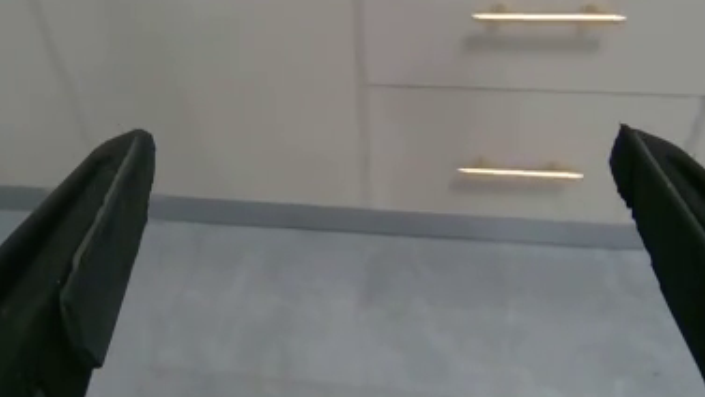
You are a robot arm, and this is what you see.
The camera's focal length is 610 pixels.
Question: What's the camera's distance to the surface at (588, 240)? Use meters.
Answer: 0.932

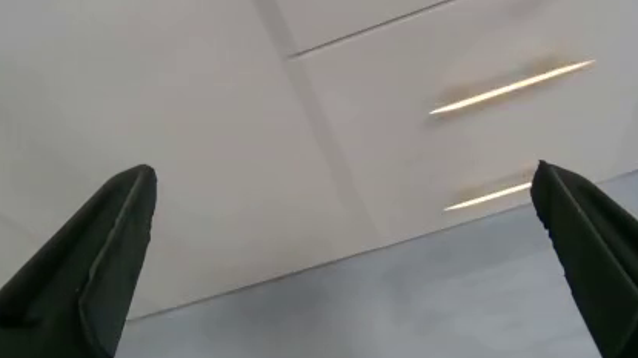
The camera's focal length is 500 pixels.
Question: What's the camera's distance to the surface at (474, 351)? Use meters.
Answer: 0.812

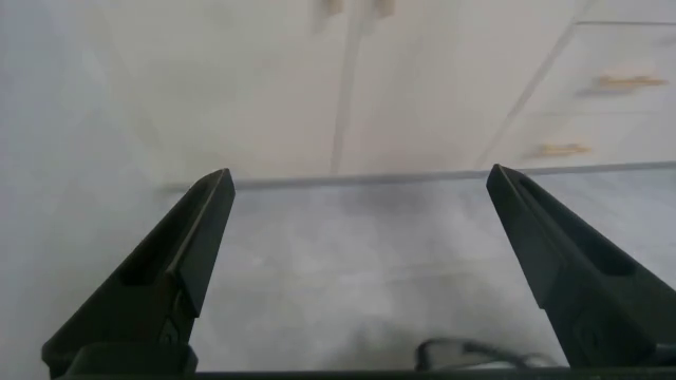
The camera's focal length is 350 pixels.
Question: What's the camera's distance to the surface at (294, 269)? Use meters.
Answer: 0.855

